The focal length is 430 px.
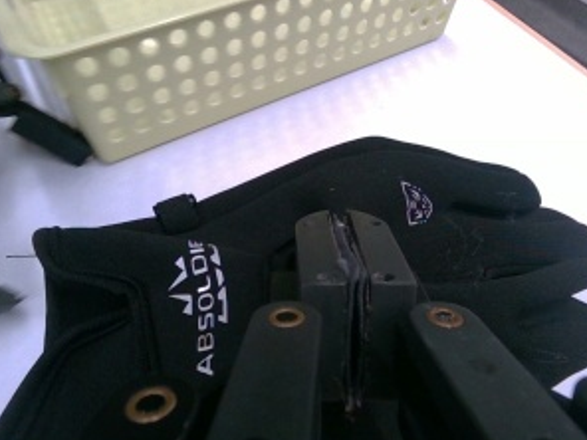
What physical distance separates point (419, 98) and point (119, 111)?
0.635 feet

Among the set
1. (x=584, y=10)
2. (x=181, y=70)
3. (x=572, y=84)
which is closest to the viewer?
(x=181, y=70)

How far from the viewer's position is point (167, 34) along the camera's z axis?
0.708 feet

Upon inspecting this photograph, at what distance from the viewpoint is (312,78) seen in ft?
0.96

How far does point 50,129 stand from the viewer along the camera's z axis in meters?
0.24

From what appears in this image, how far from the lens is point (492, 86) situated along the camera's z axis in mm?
307

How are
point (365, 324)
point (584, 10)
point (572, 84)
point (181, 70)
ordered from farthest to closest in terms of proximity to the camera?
point (584, 10) > point (572, 84) > point (181, 70) > point (365, 324)

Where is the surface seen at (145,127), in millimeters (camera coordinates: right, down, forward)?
(-85, -53, 251)

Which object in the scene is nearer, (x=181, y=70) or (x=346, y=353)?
(x=346, y=353)

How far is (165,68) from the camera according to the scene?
0.23 meters

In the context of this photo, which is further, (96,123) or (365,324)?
(96,123)

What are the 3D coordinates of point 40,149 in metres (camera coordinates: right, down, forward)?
(-0.153, -0.043, 0.262)

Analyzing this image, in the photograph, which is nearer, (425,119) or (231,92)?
(231,92)

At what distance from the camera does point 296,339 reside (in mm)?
67

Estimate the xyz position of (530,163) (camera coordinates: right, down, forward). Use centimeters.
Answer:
(15.0, -3.6, 26.9)

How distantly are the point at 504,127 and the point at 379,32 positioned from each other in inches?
4.16

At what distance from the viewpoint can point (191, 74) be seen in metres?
0.24

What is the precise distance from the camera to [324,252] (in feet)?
0.30

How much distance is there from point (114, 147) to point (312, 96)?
5.19 inches

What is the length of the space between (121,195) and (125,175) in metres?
0.01

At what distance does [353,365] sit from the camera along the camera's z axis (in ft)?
0.27

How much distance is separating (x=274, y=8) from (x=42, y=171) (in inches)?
6.41

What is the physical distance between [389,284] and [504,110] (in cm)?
26.5
